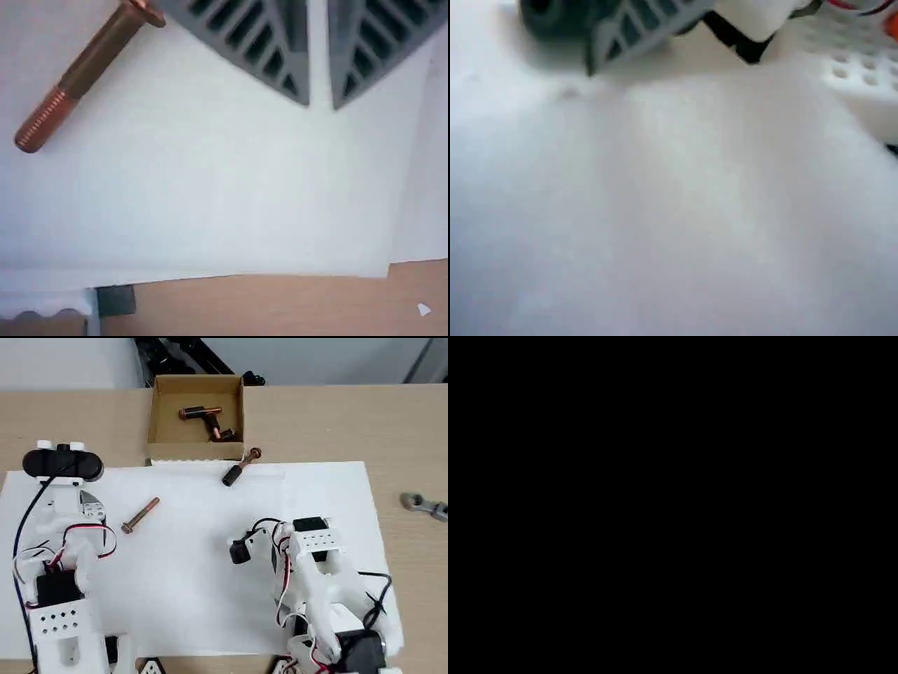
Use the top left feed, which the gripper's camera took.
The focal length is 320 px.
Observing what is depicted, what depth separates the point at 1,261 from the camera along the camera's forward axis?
0.580 feet
